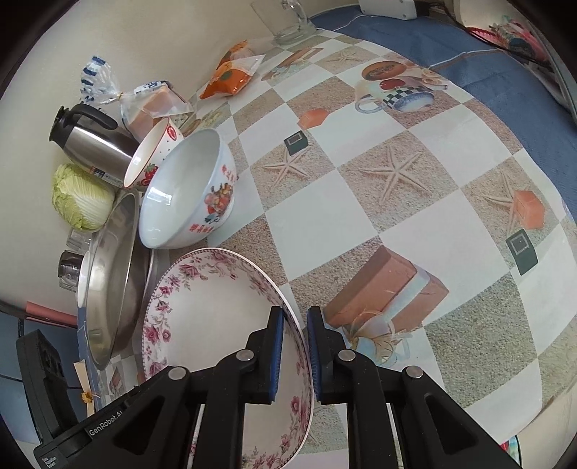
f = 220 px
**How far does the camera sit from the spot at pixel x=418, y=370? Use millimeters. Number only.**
64

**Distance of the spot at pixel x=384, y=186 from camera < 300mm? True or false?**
True

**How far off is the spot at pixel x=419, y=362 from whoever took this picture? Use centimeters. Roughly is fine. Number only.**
10

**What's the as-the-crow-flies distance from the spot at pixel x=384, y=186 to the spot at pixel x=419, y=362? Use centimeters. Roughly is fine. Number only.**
11

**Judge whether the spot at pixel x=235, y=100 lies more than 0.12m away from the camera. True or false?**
True

